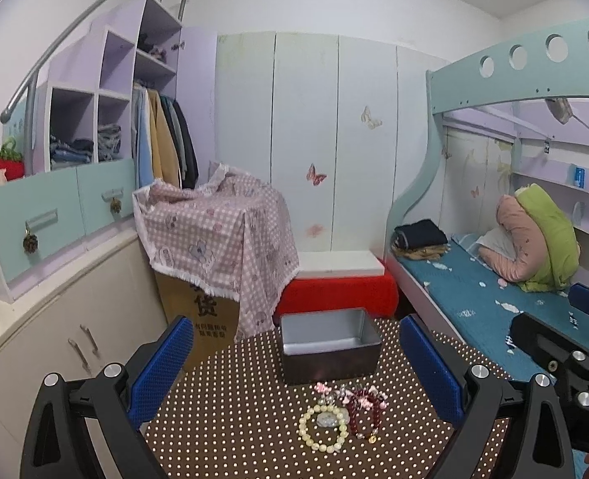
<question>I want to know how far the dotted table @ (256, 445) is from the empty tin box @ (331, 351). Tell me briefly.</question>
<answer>Somewhere around 6.4 inches.</answer>
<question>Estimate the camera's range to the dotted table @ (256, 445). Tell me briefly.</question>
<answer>9.4 inches from the camera.</answer>
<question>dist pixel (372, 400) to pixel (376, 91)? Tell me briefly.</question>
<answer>66.0 inches</answer>
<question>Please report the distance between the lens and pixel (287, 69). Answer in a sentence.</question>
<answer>Pixel (287, 69) sits about 53.7 inches away.</answer>
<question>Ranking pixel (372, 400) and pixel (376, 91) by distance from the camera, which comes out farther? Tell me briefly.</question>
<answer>pixel (376, 91)</answer>
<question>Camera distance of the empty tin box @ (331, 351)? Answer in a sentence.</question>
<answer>I'd estimate 12.7 inches.</answer>
